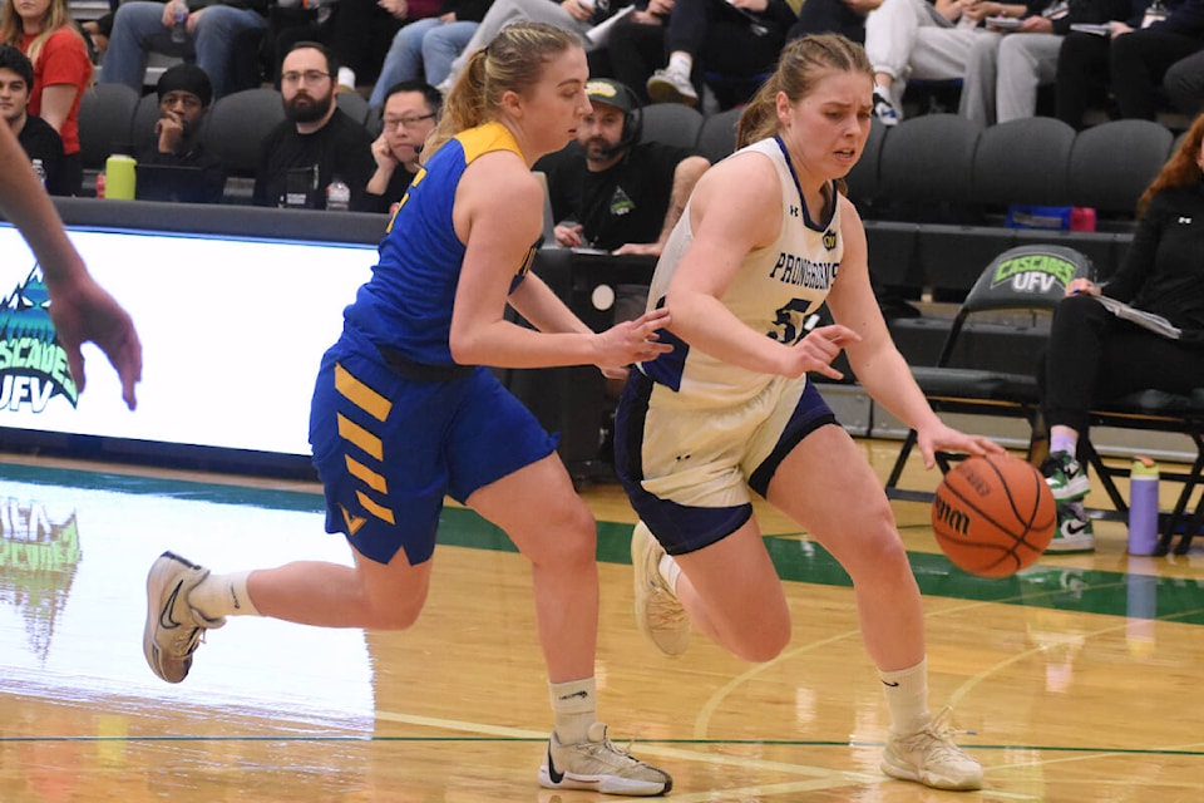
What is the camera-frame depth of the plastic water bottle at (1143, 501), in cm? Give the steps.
Opposite edges: (1144, 458), (1142, 556)
Actual size parallel to the image plane ≈ 38.9 cm
Apparent size = √((1144 − 1142)² + (556 − 458)²) = 98 px
Focal length ≈ 3130 px
Depth = focal length × actual size ÷ apparent size = 3130 × 38.9 ÷ 98 = 1242.4 cm
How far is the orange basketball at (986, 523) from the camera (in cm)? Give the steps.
Opposite edges: (931, 518), (1057, 518)
Actual size parallel to the image plane ≈ 26.4 cm
Apparent size = 1057 − 931 = 126 px
Depth = focal length × actual size ÷ apparent size = 3130 × 26.4 ÷ 126 = 655.8 cm
